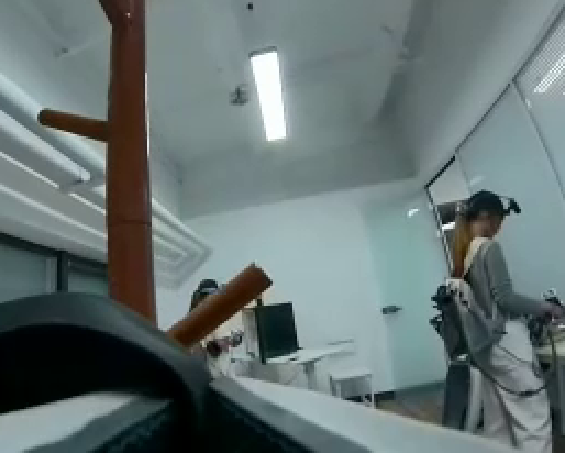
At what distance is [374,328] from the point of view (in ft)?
13.34

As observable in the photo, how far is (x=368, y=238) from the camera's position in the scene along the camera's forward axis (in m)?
4.35

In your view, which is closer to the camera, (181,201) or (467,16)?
(467,16)

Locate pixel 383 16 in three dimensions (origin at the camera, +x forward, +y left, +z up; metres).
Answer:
(2.926, -1.048, 1.972)

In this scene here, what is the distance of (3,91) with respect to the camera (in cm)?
92.1

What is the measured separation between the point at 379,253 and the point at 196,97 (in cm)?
289.7

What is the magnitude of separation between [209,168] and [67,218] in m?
2.86

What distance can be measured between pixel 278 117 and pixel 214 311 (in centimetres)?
308.0

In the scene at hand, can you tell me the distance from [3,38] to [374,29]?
10.594 feet

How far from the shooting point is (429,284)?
4131mm

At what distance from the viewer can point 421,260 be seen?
13.839ft

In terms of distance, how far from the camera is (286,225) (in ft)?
14.69

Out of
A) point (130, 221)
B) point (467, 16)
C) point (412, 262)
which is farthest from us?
point (412, 262)

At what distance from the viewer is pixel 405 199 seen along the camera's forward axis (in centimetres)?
445.7

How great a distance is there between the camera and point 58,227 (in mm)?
1952

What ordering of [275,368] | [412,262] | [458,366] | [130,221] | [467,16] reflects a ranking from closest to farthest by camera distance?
[130,221] < [458,366] < [467,16] < [275,368] < [412,262]

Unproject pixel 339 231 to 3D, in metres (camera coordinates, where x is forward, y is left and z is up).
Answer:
(4.410, -0.743, -0.072)

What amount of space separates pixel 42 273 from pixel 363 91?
4.00 metres

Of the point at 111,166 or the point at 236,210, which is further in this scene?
the point at 236,210

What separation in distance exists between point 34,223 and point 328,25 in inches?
118.62

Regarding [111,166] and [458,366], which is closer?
[111,166]

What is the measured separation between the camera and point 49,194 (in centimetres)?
183.6

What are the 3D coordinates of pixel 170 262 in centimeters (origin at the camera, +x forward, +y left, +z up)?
(401.5, 140.0, -47.1)
